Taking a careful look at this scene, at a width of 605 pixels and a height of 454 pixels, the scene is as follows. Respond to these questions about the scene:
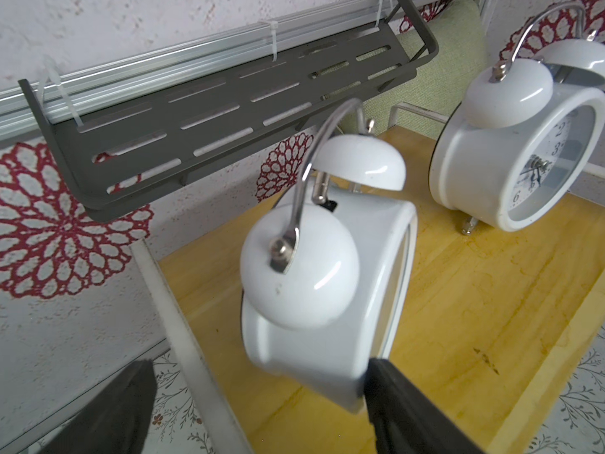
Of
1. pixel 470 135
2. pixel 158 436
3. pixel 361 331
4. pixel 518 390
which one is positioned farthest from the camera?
pixel 158 436

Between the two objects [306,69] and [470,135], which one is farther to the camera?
[306,69]

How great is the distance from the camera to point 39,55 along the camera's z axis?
0.224 metres

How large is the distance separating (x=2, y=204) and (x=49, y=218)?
0.044 metres

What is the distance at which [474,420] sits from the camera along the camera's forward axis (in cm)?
14.1

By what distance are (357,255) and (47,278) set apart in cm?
42.9

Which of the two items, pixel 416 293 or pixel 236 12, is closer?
pixel 416 293

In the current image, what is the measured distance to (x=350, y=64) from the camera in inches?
15.07

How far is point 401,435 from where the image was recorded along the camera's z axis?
78 millimetres

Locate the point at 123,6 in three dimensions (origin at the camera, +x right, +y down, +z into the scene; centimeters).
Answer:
(-17.4, -20.2, 24.4)

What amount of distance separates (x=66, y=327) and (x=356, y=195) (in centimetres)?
48.3

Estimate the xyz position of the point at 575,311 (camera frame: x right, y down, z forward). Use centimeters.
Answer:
(15.0, 4.3, 18.0)

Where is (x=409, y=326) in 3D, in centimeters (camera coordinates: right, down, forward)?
(5.8, 5.2, 17.0)

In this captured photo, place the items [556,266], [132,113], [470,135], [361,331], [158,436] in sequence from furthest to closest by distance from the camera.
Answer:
[158,436]
[132,113]
[556,266]
[470,135]
[361,331]

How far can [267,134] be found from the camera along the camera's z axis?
30.3cm

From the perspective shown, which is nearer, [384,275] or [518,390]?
[384,275]

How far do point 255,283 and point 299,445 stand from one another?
0.281 ft

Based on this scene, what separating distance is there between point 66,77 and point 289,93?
22.6 centimetres

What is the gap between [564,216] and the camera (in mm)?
232

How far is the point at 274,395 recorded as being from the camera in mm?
139

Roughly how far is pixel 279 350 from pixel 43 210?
357mm

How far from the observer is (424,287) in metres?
0.188

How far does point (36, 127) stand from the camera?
0.769 ft
